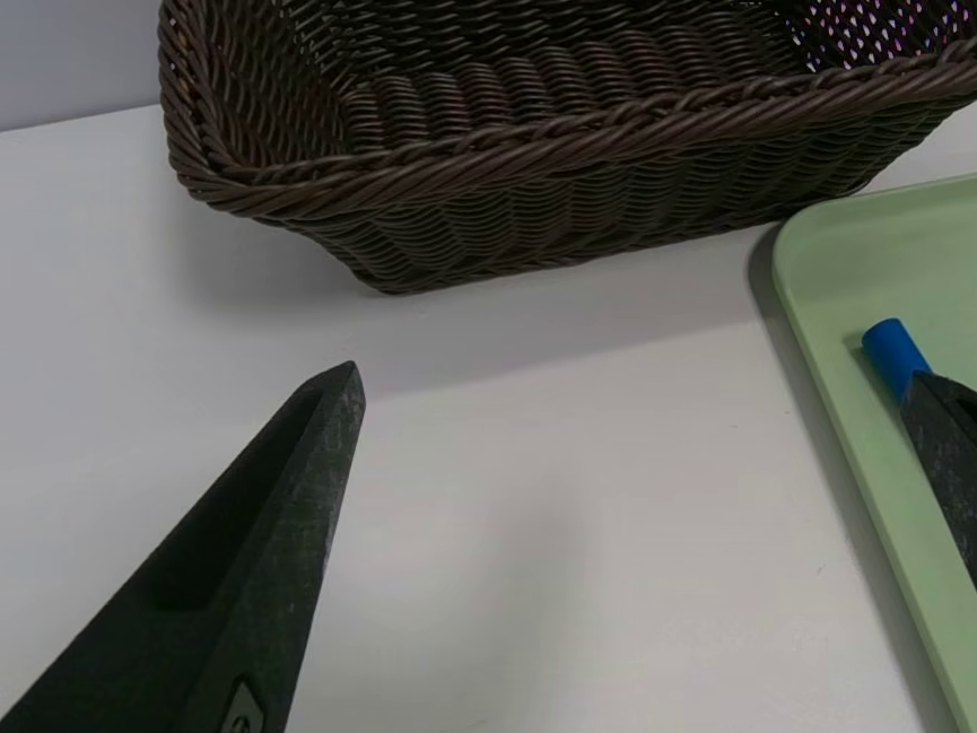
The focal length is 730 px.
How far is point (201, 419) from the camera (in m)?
0.294
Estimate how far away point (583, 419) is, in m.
0.285
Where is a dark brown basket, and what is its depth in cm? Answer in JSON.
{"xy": [481, 139], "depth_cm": 21.9}
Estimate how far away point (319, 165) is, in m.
0.216
